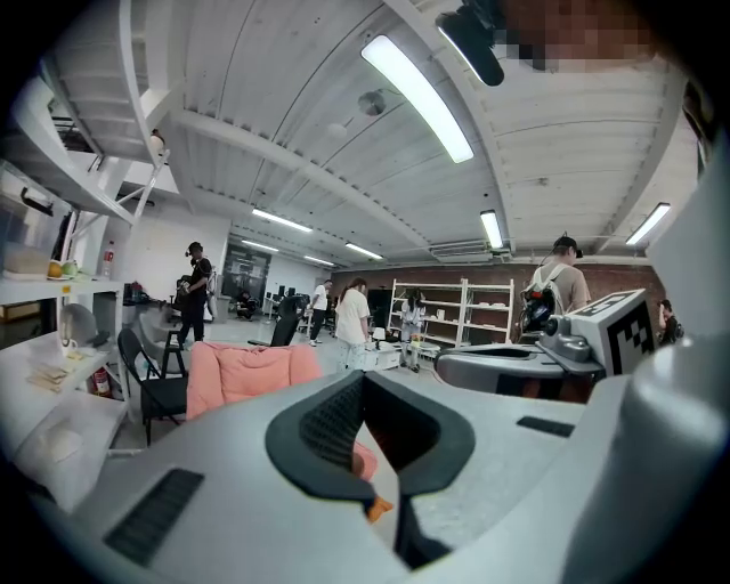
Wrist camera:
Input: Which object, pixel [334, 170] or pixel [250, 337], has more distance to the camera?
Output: pixel [250, 337]
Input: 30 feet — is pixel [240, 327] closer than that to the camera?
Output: Yes.
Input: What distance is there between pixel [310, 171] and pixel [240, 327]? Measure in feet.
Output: 13.6
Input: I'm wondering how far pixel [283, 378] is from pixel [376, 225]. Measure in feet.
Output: 11.4
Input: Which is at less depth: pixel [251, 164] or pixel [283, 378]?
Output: pixel [283, 378]
